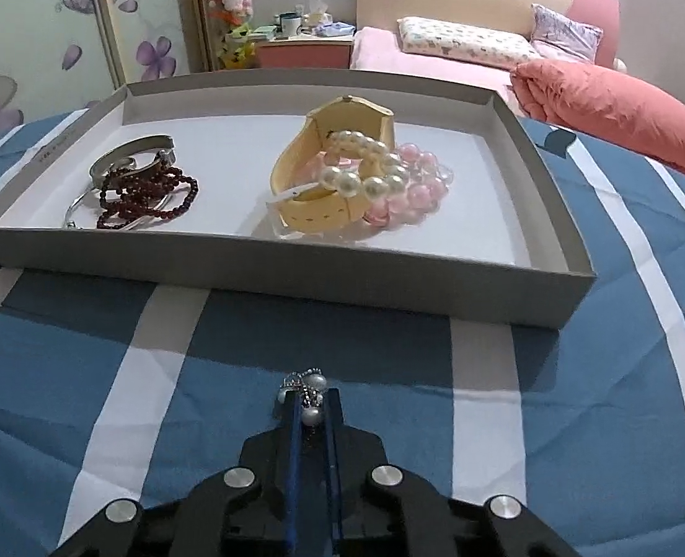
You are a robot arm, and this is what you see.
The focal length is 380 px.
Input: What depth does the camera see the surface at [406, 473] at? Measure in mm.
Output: Roughly 76 mm from the viewpoint.
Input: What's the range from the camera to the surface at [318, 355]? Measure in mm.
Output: Roughly 142 mm from the viewpoint.
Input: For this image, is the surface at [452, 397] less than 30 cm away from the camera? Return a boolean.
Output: True
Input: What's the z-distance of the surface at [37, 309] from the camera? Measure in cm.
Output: Its depth is about 15.1 cm.
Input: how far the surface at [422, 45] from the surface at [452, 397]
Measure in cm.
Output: About 168.7 cm apart.
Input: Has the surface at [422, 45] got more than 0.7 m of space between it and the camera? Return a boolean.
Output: True
